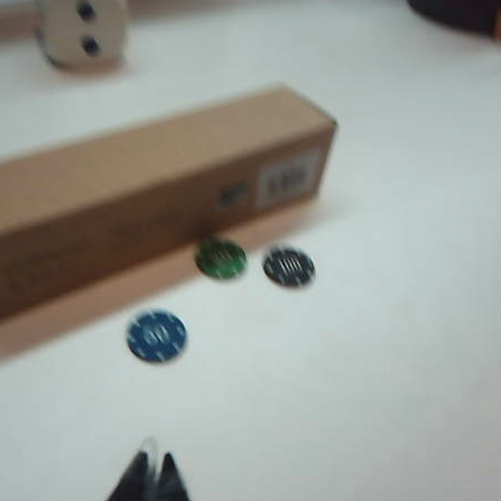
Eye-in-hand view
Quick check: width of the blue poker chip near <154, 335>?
Roughly 3.8 cm
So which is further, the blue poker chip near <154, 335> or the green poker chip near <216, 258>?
The green poker chip
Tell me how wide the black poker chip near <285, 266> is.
Roughly 3.8 cm
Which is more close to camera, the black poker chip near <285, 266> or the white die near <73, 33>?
The black poker chip
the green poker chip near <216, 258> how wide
Roughly 3.7 cm
